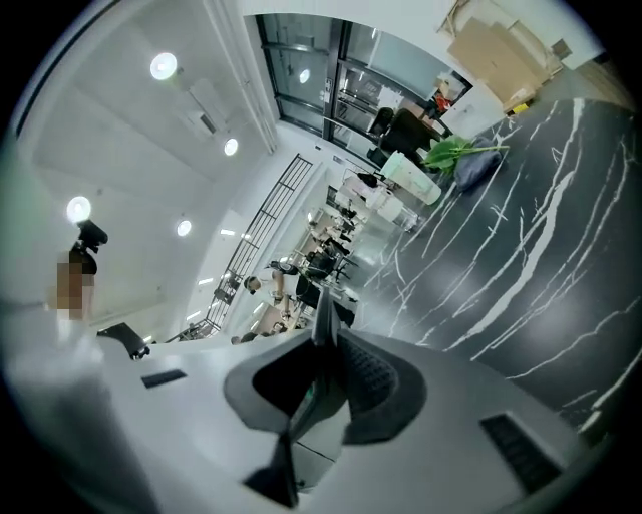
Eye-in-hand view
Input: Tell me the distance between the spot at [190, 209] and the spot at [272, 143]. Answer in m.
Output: 3.55 m or so.
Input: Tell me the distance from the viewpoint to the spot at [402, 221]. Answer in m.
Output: Somewhere near 0.47 m.
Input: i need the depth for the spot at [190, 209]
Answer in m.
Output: Somewhere near 3.69 m.
